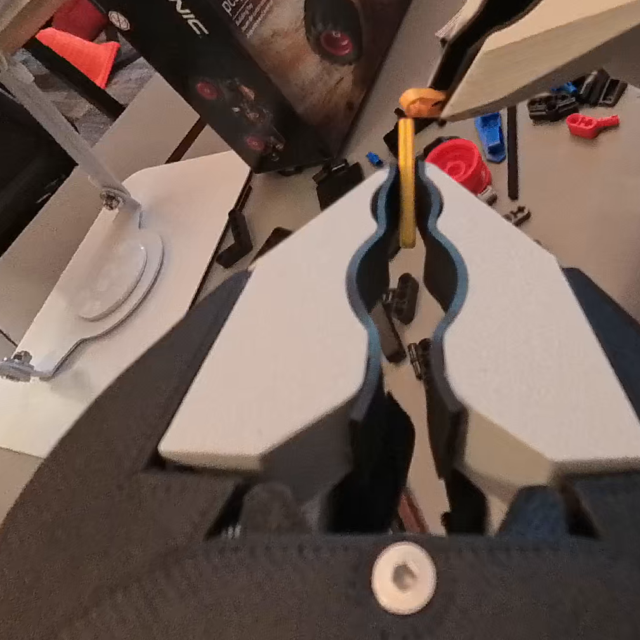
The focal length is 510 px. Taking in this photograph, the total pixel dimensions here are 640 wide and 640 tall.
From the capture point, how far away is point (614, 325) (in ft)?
0.253

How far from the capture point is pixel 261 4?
0.254 metres

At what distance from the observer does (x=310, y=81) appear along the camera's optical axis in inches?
11.28

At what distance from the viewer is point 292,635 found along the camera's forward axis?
2.08 inches

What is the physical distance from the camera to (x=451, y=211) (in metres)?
0.106

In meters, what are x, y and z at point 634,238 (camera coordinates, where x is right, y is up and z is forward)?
(0.129, 0.033, 0.189)

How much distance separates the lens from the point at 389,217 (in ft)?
0.388

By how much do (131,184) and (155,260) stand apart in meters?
0.126

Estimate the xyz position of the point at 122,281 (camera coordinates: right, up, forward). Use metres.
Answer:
(-0.130, 0.032, 0.377)

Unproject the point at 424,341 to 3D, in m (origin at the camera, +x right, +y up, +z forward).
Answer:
(0.046, -0.007, 0.220)

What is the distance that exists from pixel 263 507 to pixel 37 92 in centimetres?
34.9

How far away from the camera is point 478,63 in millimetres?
120

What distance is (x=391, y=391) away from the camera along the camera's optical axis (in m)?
0.232

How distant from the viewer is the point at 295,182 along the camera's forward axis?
338 millimetres
